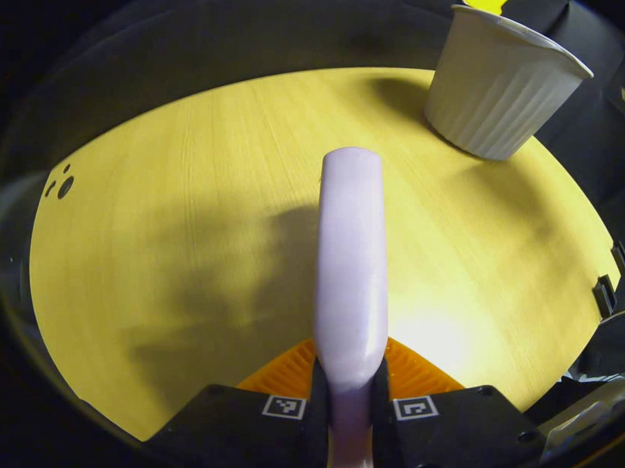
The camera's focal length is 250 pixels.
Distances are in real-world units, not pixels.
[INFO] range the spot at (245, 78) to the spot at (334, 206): 13.9 in
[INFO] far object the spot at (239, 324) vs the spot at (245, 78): the spot at (245, 78)
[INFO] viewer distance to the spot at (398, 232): 8.0 in
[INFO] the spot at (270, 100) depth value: 10.9 in
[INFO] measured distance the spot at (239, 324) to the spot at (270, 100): 11.8 in
